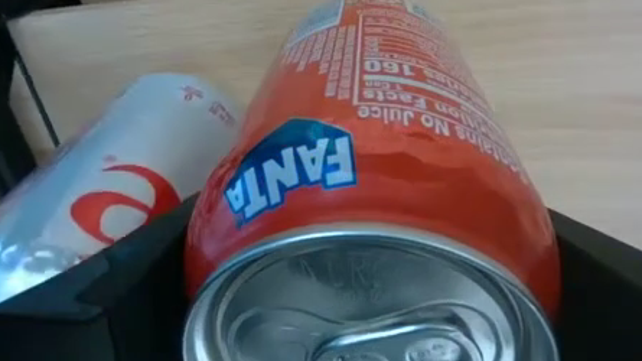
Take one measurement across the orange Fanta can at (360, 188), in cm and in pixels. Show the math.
Actual size ~ 5.3 cm
Edges: (205, 188), (534, 188)
Size in the image = 534 - 205 = 329 px
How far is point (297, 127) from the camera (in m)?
0.074
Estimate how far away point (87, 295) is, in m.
0.060
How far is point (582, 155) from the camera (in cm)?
19.7
